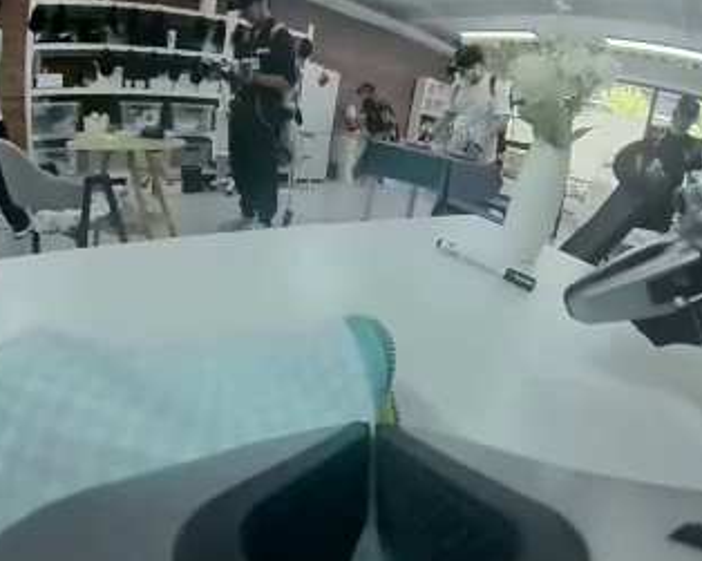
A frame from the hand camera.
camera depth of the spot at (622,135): 4079 mm
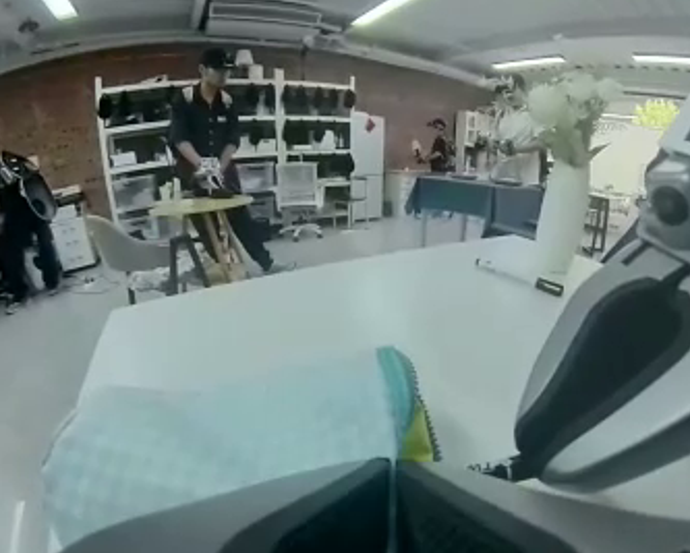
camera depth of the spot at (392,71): 4380 mm
